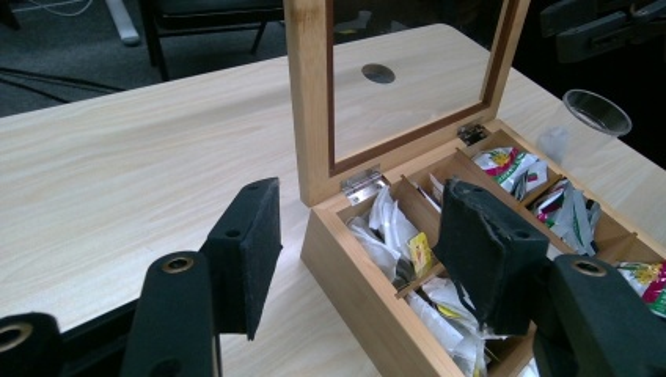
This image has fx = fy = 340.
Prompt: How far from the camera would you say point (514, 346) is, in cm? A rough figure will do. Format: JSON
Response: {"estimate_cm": 22}

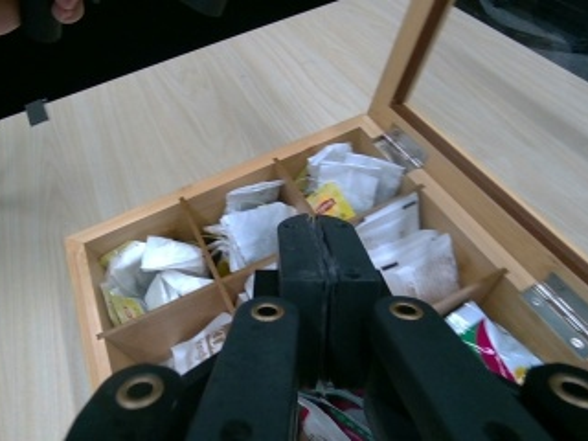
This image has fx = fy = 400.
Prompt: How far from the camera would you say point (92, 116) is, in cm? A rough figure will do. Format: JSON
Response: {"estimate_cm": 44}

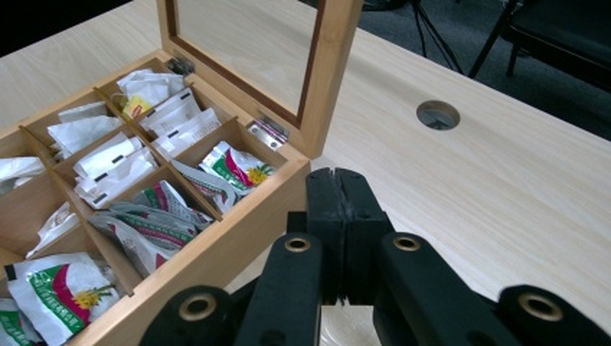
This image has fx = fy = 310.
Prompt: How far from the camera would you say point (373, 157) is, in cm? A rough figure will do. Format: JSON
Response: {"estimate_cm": 34}

